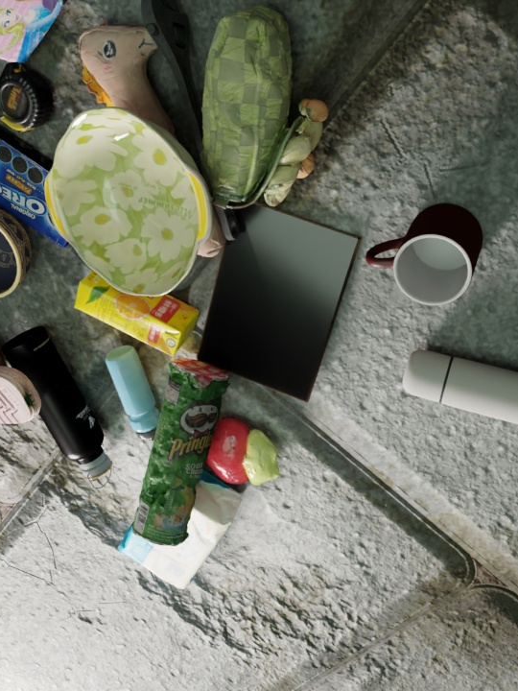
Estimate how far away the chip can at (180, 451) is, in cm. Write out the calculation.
Edge pixels: (202, 361), (160, 544)
Actual span across the view ≈ 22.6 cm
Apparent span = √((202 − 160)² + (544 − 361)²) = 188 px
Focal length ≈ 880 px
Depth = focal length × actual span ÷ apparent span = 880 × 22.6 ÷ 188 = 105.8 cm
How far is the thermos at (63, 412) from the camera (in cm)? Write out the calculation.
Edge pixels: (20, 333), (100, 476)
Actual span across the view ≈ 21.6 cm
Apparent span = √((100 − 20)² + (476 − 333)²) = 164 px
Depth = focal length × actual span ÷ apparent span = 880 × 21.6 ÷ 164 = 115.9 cm
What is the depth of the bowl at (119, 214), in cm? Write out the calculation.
Edge pixels: (126, 111), (127, 294)
Actual span across the view ≈ 18.2 cm
Apparent span = √((127 − 126)² + (294 − 111)²) = 183 px
Depth = focal length × actual span ÷ apparent span = 880 × 18.2 ÷ 183 = 87.5 cm
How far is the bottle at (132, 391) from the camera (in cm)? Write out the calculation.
Edge pixels: (116, 347), (151, 437)
Actual span across the view ≈ 12.2 cm
Apparent span = √((151 − 116)² + (437 − 347)²) = 97 px
Depth = focal length × actual span ÷ apparent span = 880 × 12.2 ÷ 97 = 110.7 cm
